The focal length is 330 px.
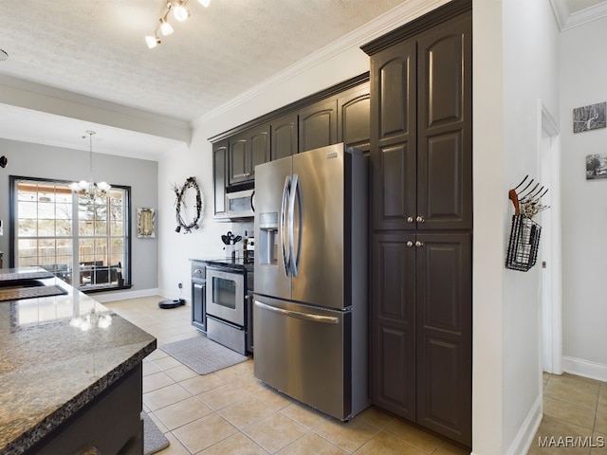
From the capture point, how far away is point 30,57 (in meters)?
3.36

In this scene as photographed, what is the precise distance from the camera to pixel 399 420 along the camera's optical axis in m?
2.22

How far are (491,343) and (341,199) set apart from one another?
1.16m

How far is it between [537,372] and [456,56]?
2151 mm

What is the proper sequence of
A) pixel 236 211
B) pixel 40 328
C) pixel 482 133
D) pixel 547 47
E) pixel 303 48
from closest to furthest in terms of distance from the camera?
pixel 40 328, pixel 482 133, pixel 547 47, pixel 303 48, pixel 236 211

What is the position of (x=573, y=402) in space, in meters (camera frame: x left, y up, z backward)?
(-2.02, -1.31, -2.46)

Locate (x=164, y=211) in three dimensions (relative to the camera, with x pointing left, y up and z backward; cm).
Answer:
(273, 31, -645)

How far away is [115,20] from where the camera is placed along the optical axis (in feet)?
9.04

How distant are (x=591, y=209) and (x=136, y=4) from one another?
4121 millimetres

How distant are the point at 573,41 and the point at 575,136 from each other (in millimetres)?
844

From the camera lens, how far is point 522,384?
6.43 ft

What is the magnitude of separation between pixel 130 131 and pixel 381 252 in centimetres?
433

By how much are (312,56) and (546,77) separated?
204 centimetres

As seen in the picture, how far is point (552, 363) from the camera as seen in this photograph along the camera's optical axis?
295cm

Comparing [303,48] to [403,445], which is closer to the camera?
[403,445]

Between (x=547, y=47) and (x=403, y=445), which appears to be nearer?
(x=403, y=445)

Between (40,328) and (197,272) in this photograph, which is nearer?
(40,328)

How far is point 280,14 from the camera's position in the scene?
2.70m

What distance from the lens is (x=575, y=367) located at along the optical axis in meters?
2.90

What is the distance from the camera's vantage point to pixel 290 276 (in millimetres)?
2426

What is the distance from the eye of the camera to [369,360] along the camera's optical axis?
91.3 inches

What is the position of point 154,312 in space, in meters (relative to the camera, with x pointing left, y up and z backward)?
(2.38, -1.35, -5.23)

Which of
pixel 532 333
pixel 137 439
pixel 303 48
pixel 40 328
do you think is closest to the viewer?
pixel 137 439
